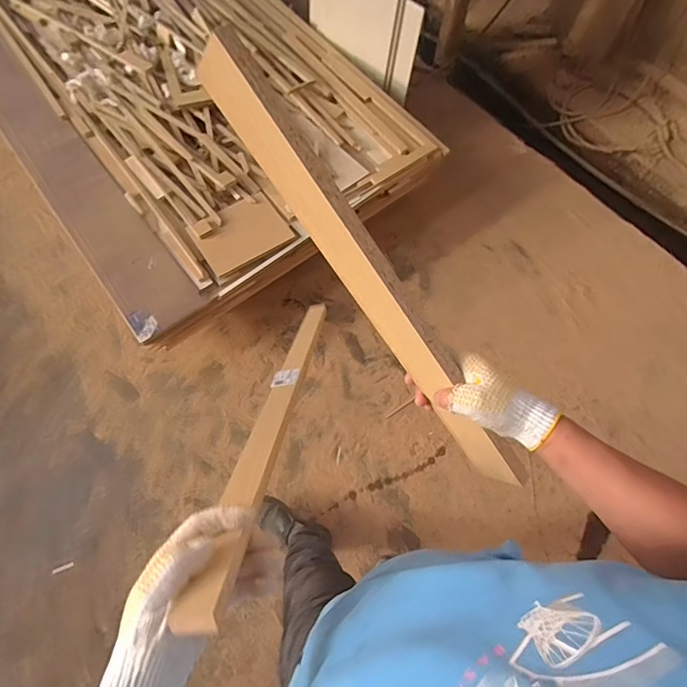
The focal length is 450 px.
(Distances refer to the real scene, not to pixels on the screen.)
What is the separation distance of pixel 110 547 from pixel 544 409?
4.647ft

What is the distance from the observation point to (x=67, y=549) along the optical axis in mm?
1381

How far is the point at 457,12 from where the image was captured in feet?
6.53

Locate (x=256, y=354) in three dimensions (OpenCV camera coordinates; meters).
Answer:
(-0.311, 0.041, 1.620)

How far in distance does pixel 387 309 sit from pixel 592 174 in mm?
2179

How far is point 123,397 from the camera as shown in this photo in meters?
1.55

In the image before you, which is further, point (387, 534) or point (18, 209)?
point (18, 209)

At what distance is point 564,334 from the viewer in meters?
1.67

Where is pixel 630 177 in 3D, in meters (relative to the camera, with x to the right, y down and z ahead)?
(1.299, -0.752, 2.046)

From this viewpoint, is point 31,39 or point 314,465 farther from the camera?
point 31,39

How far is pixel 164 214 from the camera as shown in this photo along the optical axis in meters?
1.50

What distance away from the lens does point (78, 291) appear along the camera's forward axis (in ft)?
5.52

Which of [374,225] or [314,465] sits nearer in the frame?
[314,465]

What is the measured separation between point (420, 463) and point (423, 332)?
1099 mm

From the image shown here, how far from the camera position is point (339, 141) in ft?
5.34

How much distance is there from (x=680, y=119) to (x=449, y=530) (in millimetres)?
2017

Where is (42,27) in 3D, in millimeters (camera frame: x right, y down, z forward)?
(-1144, -1201, 1718)

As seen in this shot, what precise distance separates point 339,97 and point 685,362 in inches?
62.82

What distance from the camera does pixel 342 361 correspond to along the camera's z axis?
5.190 feet

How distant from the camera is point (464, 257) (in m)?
1.78

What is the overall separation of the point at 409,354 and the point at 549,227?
1611 mm

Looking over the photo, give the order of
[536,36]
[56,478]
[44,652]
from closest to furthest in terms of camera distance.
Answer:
1. [44,652]
2. [56,478]
3. [536,36]

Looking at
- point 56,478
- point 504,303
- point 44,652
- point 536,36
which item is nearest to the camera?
point 44,652
